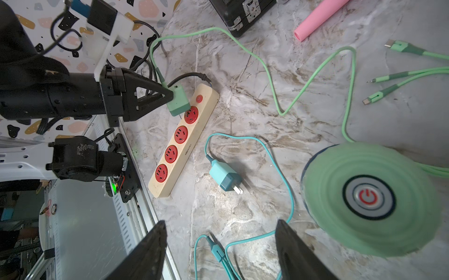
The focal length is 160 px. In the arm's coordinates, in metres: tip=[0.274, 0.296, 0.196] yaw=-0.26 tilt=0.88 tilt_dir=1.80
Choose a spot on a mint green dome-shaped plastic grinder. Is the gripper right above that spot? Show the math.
Mint green dome-shaped plastic grinder: pixel (371, 201)
Going straight down, the gripper lands at: (277, 204)
Offset right in the picture ≈ 0.086 m
Offset up in the picture ≈ 0.015 m
Picture right, in the arm's axes = (cos(yaw), sin(yaw)) = (cos(-0.26), sin(-0.26)) = (0.966, -0.257)
Picture up, in the arm's axes = (-sin(yaw), cos(yaw)) = (0.257, 0.966)
Move = offset right × picture right + offset up × picture up = 0.086 × (0.966, -0.257) + 0.015 × (0.257, 0.966) = (0.087, -0.008) m
Target = tip + move = (0.274, 0.296) + (0.087, -0.008) = (0.361, 0.288) m
Distance to move = √(0.087² + (-0.008)²) = 0.087 m
Lined up (within 0.02 m)? 0.087 ≥ 0.02, so no
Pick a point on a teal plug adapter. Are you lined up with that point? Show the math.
Teal plug adapter: pixel (225, 177)
Going straight down, the gripper lands at: (277, 204)
Offset right in the picture ≈ -0.069 m
Offset up in the picture ≈ 0.038 m
Picture right, in the arm's axes = (cos(yaw), sin(yaw)) = (cos(-0.26), sin(-0.26)) = (0.966, -0.257)
Picture up, in the arm's axes = (-sin(yaw), cos(yaw)) = (0.257, 0.966)
Move = offset right × picture right + offset up × picture up = -0.069 × (0.966, -0.257) + 0.038 × (0.257, 0.966) = (-0.057, 0.054) m
Target = tip + move = (0.274, 0.296) + (-0.057, 0.054) = (0.217, 0.350) m
Distance to move = √((-0.057)² + 0.054²) = 0.079 m
Lined up (within 0.02 m)? 0.079 ≥ 0.02, so no
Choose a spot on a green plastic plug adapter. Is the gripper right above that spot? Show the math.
Green plastic plug adapter: pixel (179, 102)
Going straight down, the gripper lands at: (277, 204)
Offset right in the picture ≈ -0.150 m
Offset up in the picture ≈ 0.168 m
Picture right, in the arm's axes = (cos(yaw), sin(yaw)) = (cos(-0.26), sin(-0.26)) = (0.966, -0.257)
Picture up, in the arm's axes = (-sin(yaw), cos(yaw)) = (0.257, 0.966)
Move = offset right × picture right + offset up × picture up = -0.150 × (0.966, -0.257) + 0.168 × (0.257, 0.966) = (-0.102, 0.201) m
Target = tip + move = (0.274, 0.296) + (-0.102, 0.201) = (0.172, 0.497) m
Distance to move = √((-0.102)² + 0.201²) = 0.225 m
Lined up (within 0.02 m)? 0.225 ≥ 0.02, so no
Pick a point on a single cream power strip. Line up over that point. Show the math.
Single cream power strip: pixel (157, 189)
Going straight down, the gripper lands at: (277, 204)
Offset right in the picture ≈ -0.241 m
Offset up in the picture ≈ 0.019 m
Picture right, in the arm's axes = (cos(yaw), sin(yaw)) = (cos(-0.26), sin(-0.26)) = (0.966, -0.257)
Picture up, in the arm's axes = (-sin(yaw), cos(yaw)) = (0.257, 0.966)
Move = offset right × picture right + offset up × picture up = -0.241 × (0.966, -0.257) + 0.019 × (0.257, 0.966) = (-0.228, 0.080) m
Target = tip + move = (0.274, 0.296) + (-0.228, 0.080) = (0.046, 0.376) m
Distance to move = √((-0.228)² + 0.080²) = 0.242 m
Lined up before the move (within 0.02 m)? 0.242 ≥ 0.02, so no
